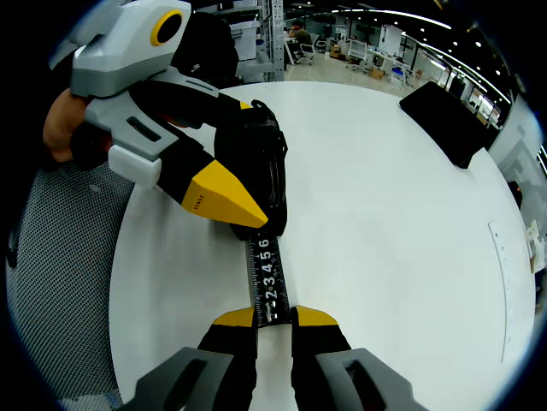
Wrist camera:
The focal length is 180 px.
distance between the black tape measure case located at 259,158 and the blade located at 264,270: 2.9 in
distance camera to point 357,301: 5.0 in
est. distance point 231,246 to point 357,301: 4.7 in
farther of the black tape measure case located at 259,158 and point 367,211: point 367,211
point 279,62/the blade located at 264,270 farther from lens: point 279,62
depth to point 371,221: 6.4 in
distance camera to point 144,306: 5.0 in
point 231,246 depth: 6.2 in
